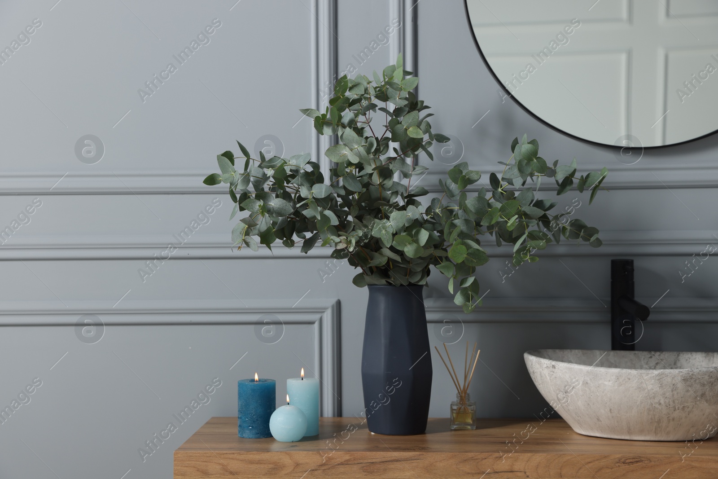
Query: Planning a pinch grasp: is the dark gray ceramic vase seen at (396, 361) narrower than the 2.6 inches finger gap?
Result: no
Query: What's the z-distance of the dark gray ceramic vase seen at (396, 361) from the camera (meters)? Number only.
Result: 1.234
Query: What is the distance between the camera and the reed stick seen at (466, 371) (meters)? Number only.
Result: 1.394
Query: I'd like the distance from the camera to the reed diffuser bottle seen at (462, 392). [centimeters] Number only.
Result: 131.6
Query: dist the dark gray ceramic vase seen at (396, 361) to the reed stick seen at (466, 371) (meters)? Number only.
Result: 0.224
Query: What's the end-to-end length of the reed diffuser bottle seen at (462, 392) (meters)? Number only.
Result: 0.161
